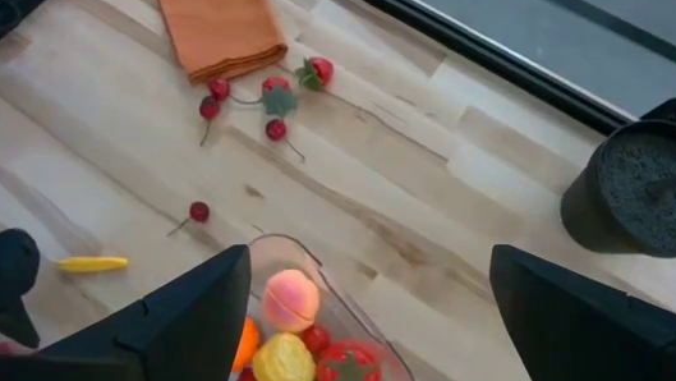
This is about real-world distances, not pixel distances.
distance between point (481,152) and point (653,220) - 16.9 centimetres.
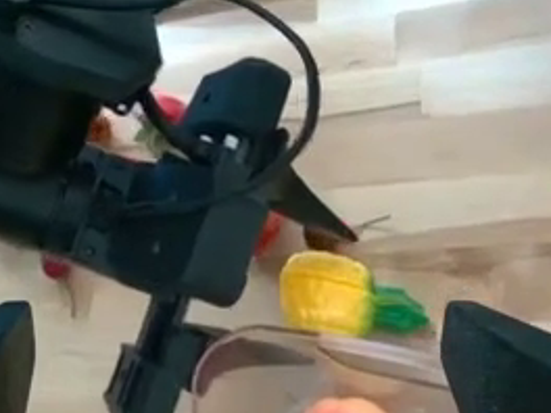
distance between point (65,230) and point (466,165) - 24.8 centimetres.
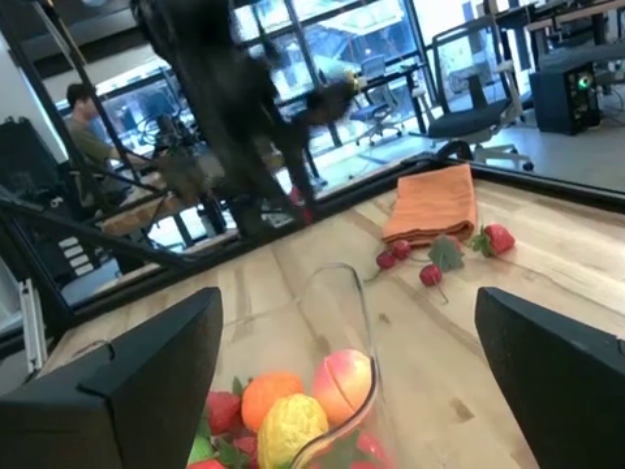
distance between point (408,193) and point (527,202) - 19.6 centimetres.
